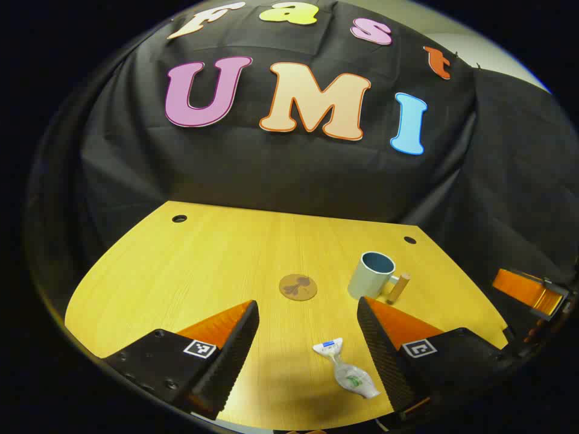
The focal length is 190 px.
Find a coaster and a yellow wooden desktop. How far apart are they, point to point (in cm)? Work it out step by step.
Coaster: pixel (298, 287), depth: about 38.9 cm
Yellow wooden desktop: pixel (195, 265), depth: about 37.0 cm
Offset across the image: about 23.7 cm
Depth offset = 38.9 - 37.0 = 1.9 cm
Straight-line distance = sqrt(offset across the image^2 + depth offset^2) = sqrt(23.7^2 + 1.9^2) = 23.8 cm
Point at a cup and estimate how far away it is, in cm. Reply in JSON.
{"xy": [371, 275], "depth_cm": 33.4}
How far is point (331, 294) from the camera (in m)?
0.388
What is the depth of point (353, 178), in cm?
65.5
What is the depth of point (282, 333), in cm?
27.6
